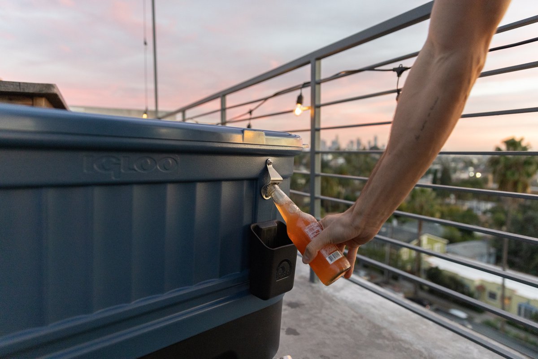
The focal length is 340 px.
Depth estimate for the railing post seen at [314, 146], please. Answer in a sentence.
Answer: From where the picture was taken, the railing post seen at [314, 146] is about 1486 mm away.
If you measured from the camera, how much farther would the screw on bottle opener seen at [272, 178] be than the surface at [148, 239]? Answer in a sentence.
Answer: The front-to-back separation from the surface at [148, 239] back to the screw on bottle opener seen at [272, 178] is 108 mm.
Is the glass bottle seen at [305, 234] more in the foreground than the surface at [68, 200]? Reply YES or NO.
Answer: NO.
